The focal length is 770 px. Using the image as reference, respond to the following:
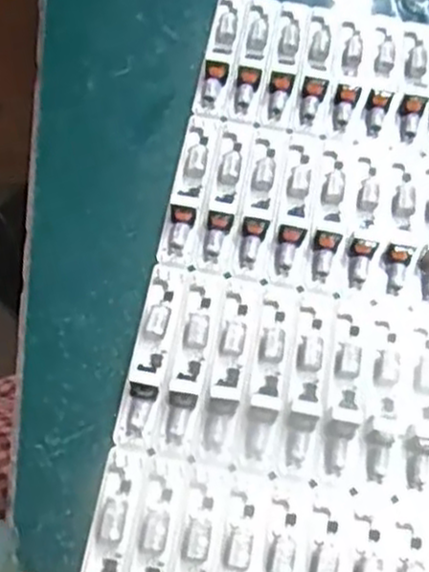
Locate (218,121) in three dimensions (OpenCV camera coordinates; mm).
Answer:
(2, -73, 340)

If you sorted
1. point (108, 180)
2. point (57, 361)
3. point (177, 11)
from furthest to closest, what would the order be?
point (177, 11) > point (108, 180) > point (57, 361)

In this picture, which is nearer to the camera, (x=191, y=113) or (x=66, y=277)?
(x=66, y=277)

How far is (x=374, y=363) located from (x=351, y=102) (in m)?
0.121

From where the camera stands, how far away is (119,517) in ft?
0.880

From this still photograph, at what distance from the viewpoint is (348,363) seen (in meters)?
0.292

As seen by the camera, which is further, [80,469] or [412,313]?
[412,313]

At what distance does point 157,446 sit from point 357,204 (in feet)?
0.426

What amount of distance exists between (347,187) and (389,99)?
5.1 centimetres

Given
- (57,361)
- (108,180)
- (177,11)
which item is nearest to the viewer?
(57,361)

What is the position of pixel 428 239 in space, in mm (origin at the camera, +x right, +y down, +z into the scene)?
(89, -19, 318)

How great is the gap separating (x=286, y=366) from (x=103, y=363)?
2.79 inches

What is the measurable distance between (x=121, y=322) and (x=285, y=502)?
0.093 metres

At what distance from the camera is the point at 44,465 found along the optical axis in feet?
0.920

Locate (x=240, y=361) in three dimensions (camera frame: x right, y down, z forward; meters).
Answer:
(0.010, 0.029, 0.296)

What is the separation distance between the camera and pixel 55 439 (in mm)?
284

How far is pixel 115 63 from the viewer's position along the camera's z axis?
0.351 meters

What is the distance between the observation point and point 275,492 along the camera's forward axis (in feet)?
0.913

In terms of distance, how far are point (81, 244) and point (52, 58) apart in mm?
98

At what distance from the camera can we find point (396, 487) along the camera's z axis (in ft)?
0.918

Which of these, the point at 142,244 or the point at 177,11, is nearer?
the point at 142,244

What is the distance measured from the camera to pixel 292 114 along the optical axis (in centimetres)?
34.1

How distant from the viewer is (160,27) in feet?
1.188
